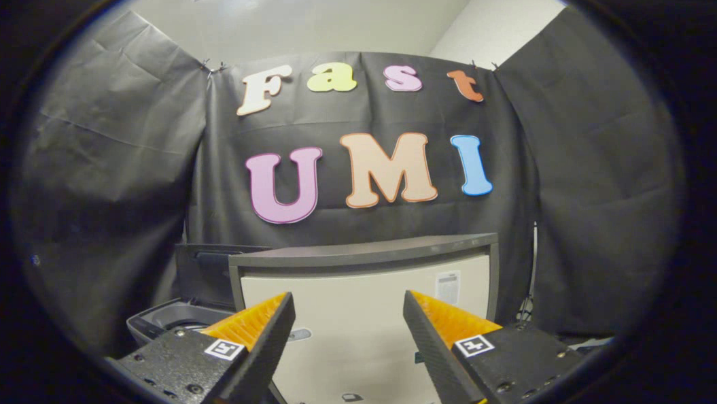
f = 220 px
What depth would a depth sensor at the camera report for the small square black-and-white marker located at (225, 349)?
Roughly 5.7 cm from the viewpoint.
Does point (419, 111) appear deeper in the image than the dark flat panel located at (206, 275)? Answer yes or no.
yes
How much distance separates the camera from the small white sticker located at (448, 286)?
It's roughly 25.0 cm from the lens.
What is the depth value of point (499, 220)?
Its depth is about 75.8 cm.
